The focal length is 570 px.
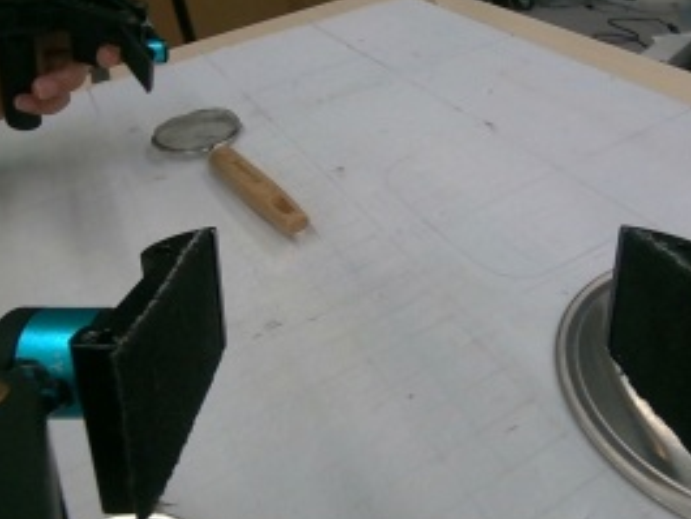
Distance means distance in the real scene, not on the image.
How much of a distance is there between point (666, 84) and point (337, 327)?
1.218ft

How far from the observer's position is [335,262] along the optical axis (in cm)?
32.7

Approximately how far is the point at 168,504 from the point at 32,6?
29.5 cm

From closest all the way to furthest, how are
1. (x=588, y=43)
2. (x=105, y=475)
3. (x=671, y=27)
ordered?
(x=105, y=475)
(x=588, y=43)
(x=671, y=27)

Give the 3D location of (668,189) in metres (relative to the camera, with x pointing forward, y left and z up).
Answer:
(0.336, -0.196, 0.043)

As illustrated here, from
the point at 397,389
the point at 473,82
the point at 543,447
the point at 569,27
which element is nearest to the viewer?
the point at 543,447

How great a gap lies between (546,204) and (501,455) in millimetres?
171

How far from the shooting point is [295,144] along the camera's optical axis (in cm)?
43.6

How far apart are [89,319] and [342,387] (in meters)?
0.195

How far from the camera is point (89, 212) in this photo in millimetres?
402

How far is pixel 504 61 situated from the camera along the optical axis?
1.641 feet

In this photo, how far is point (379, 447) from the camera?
0.236 m

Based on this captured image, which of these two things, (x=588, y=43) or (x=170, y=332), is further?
(x=588, y=43)

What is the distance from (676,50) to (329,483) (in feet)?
5.863

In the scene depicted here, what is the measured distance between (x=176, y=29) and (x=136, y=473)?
209.5 cm

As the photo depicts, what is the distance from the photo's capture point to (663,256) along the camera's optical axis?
87 millimetres

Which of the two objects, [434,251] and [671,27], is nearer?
[434,251]

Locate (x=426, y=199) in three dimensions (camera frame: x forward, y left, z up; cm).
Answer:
(36.2, -5.2, 3.9)

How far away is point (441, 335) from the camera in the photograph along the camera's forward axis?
0.905 feet

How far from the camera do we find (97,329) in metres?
0.069

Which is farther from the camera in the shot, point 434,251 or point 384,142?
point 384,142

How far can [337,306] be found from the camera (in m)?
0.301

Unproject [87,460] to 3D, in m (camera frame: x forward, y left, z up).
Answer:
(0.250, 0.112, -0.087)
